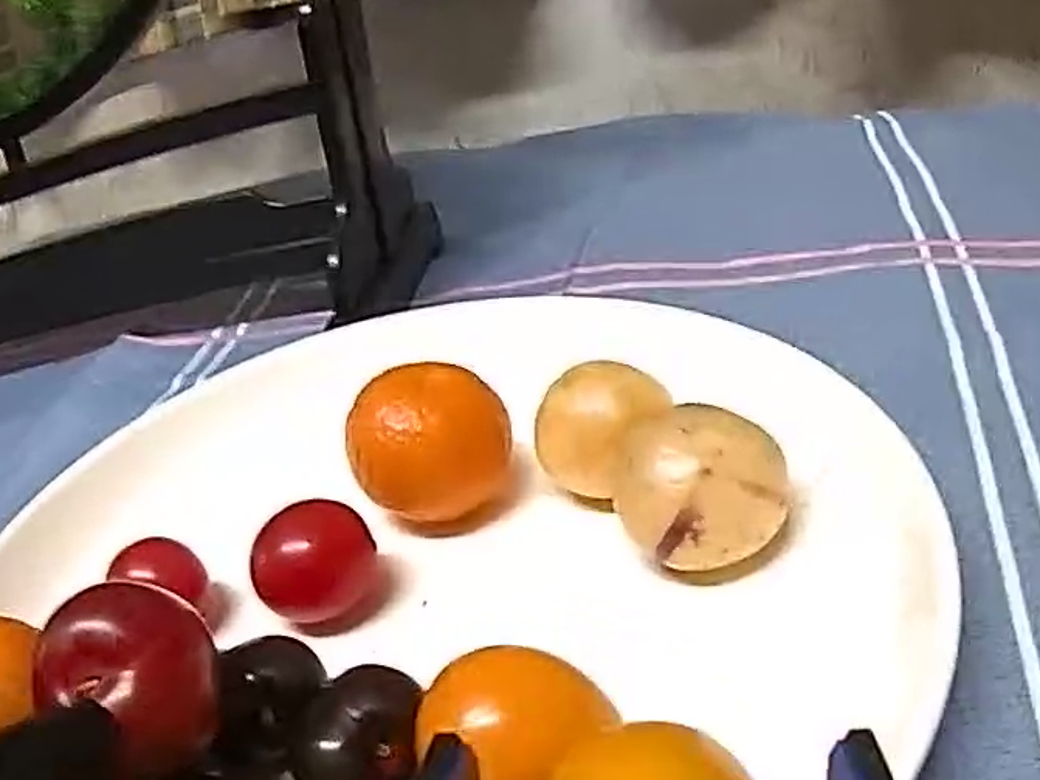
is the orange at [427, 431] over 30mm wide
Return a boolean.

True

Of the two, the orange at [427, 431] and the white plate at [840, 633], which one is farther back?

The orange.

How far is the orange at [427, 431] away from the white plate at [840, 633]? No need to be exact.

116mm.

